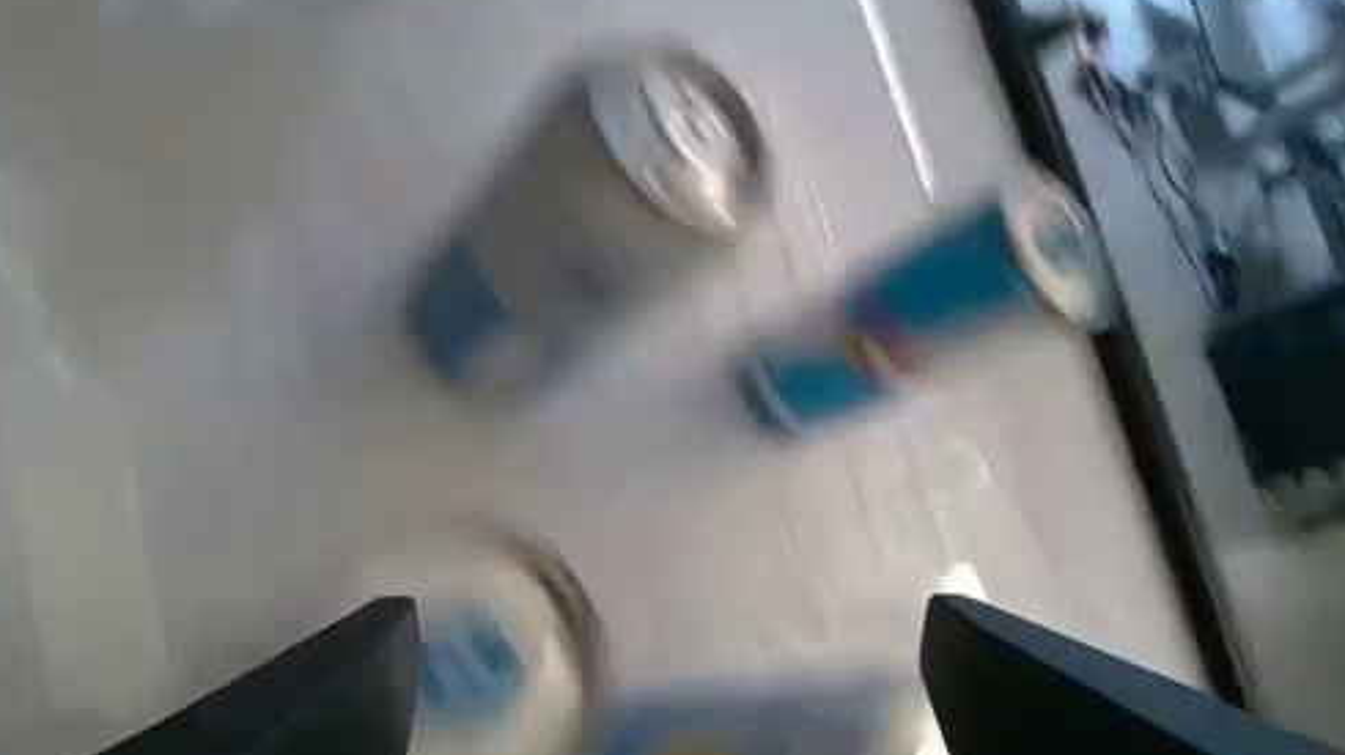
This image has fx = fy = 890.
1. To pass between the blue can at (1011, 256) and the silver can at (627, 193) without going around either, which side of the silver can at (627, 193) should the fingers skim past, right or left?
(1) right
(2) left
1
2. Does the silver can at (627, 193) sit sideways between the blue can at (1011, 256) and the image's right edge?
(1) no
(2) yes
1
